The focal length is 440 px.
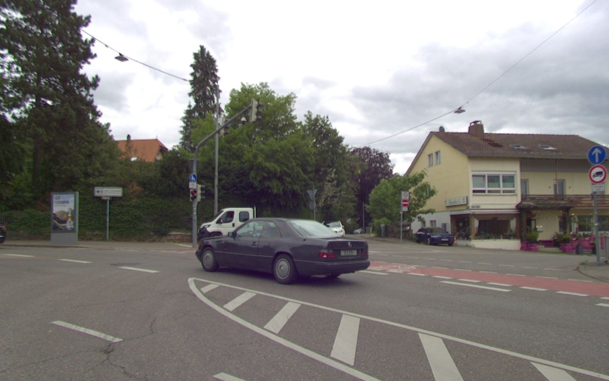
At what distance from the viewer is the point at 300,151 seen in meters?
30.7

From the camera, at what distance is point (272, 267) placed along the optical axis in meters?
9.26

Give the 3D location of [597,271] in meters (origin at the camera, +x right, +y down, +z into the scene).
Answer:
(8.36, 2.26, 12.75)

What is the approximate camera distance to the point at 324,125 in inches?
1646

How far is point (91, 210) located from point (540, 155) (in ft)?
112

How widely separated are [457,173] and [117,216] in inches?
1038

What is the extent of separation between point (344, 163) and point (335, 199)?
4607mm

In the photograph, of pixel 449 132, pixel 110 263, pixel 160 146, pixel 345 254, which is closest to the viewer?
pixel 345 254

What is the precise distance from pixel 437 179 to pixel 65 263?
110ft

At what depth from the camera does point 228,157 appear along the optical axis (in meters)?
29.8

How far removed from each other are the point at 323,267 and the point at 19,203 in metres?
24.3

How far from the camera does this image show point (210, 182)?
103ft

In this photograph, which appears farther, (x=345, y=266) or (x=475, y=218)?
(x=475, y=218)

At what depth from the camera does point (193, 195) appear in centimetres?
2806

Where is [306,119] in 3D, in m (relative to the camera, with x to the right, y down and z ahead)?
(0.15, -6.63, 42.68)

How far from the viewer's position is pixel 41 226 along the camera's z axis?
2530 centimetres

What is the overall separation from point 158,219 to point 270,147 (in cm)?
838

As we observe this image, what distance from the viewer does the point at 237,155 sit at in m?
32.0

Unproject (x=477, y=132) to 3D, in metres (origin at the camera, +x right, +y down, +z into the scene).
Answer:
(15.80, -5.07, 40.76)

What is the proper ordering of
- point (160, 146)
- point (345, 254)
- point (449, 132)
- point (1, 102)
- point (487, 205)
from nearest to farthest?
point (345, 254) → point (1, 102) → point (487, 205) → point (449, 132) → point (160, 146)

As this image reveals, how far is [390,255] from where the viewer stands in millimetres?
8717

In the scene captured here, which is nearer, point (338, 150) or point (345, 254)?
point (345, 254)

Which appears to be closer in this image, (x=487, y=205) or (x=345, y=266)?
(x=345, y=266)
